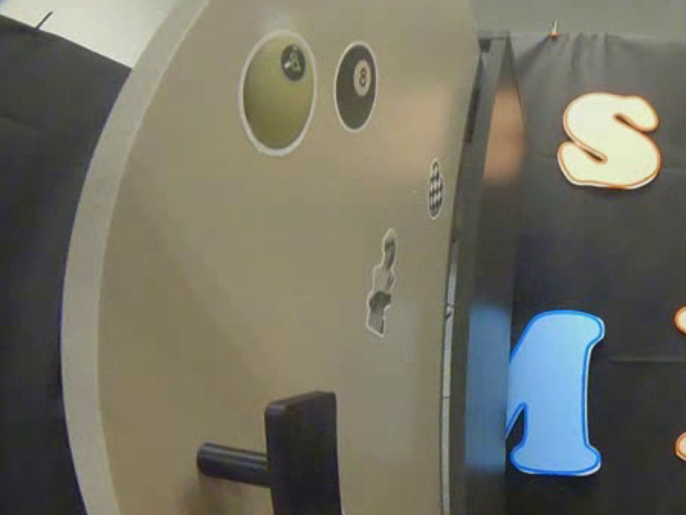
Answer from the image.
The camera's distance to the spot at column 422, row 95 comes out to 35 centimeters.
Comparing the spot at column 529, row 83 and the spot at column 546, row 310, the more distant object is the spot at column 529, row 83.
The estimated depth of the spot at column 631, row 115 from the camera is 80 centimeters.
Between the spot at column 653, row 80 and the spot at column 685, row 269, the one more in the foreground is the spot at column 685, row 269.
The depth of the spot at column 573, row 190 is 81 centimeters.
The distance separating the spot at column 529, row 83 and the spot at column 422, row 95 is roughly 68 centimeters.
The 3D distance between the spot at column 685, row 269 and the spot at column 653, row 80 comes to 46 centimeters.
